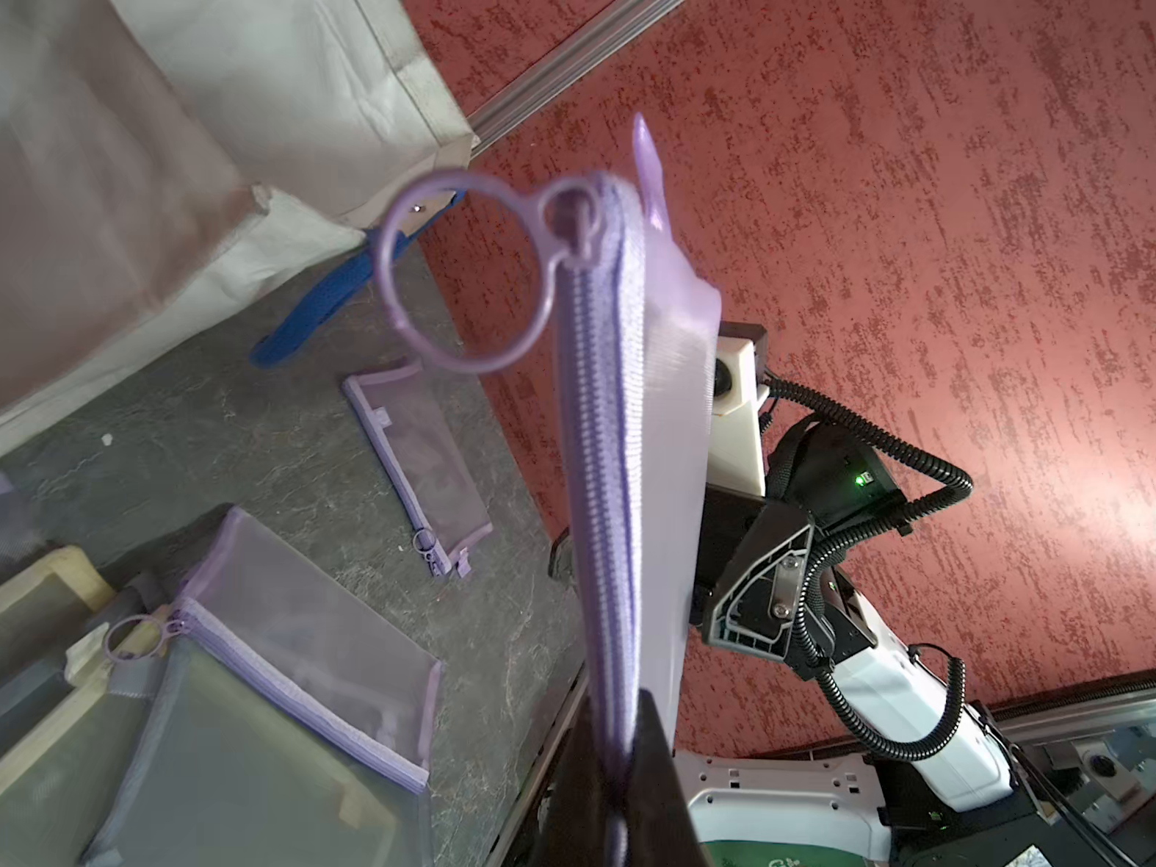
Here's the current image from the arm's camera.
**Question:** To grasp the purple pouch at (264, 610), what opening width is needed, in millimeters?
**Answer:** Around 101 millimeters.

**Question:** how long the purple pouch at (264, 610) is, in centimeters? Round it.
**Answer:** Around 23 centimeters.

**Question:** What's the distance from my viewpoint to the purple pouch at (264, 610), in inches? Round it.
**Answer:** Around 14 inches.

